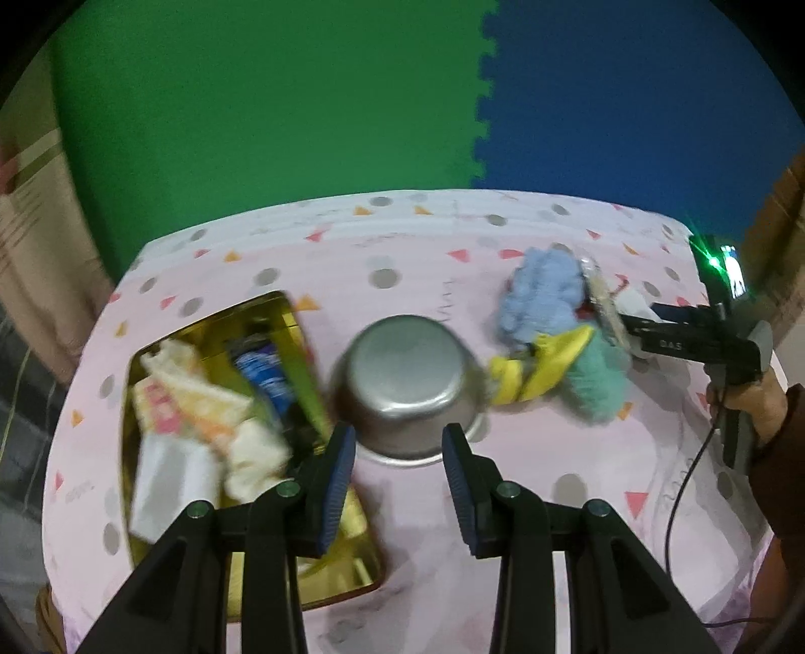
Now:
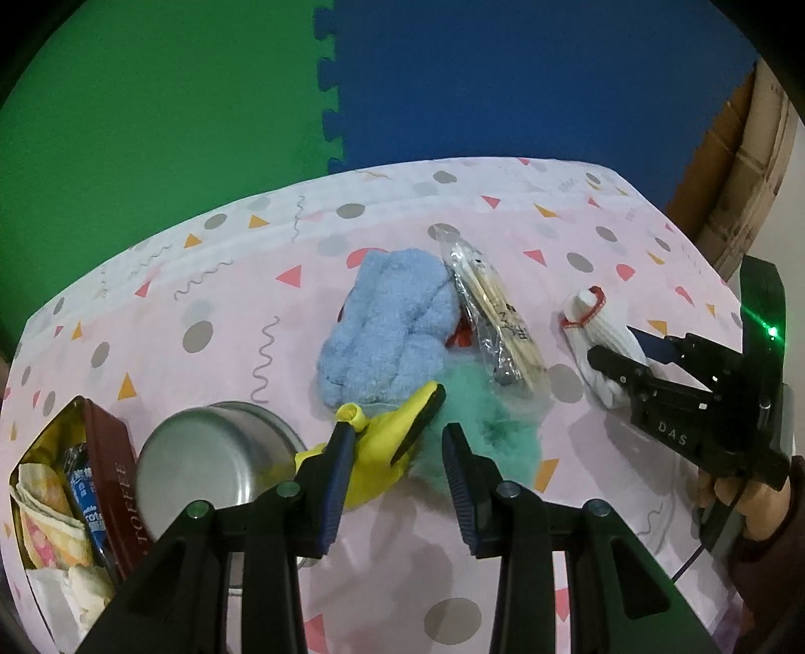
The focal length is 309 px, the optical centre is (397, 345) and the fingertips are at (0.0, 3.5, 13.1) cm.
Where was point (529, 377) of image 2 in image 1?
[621, 342]
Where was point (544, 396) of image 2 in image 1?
[628, 357]
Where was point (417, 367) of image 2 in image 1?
[563, 319]
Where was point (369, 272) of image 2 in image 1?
[533, 258]
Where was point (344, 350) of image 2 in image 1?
[523, 298]
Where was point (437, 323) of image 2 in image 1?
[574, 297]
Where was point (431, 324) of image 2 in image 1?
[570, 297]
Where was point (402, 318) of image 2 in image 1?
[557, 287]
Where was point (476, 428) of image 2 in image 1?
[602, 360]
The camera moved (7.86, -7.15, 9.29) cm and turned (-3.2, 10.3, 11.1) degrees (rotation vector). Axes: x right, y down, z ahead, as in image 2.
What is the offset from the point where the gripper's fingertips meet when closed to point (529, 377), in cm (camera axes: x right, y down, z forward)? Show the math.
In image 1: (621, 342)
Lens distortion: too large to triangulate
Estimated depth ≈ 16.6 cm
Right of the camera ≈ 7.6 cm
Down from the camera ≈ 1.8 cm
From the fingertips = (right, down, depth) - fingertips = (7.6, 1.8, 16.6) - (0.0, 3.5, 13.1) = (7.6, -1.7, 3.5) cm
If I closed now, would that point be between the fingertips? no
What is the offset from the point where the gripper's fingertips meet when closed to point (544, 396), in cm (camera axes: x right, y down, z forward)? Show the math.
In image 1: (628, 357)
Lens distortion: too large to triangulate
Estimated depth ≈ 16.7 cm
Right of the camera ≈ 8.7 cm
Down from the camera ≈ 3.0 cm
From the fingertips = (right, down, depth) - fingertips = (8.7, 3.0, 16.7) - (0.0, 3.5, 13.1) = (8.7, -0.5, 3.6) cm
If I closed now, would that point be between the fingertips? no
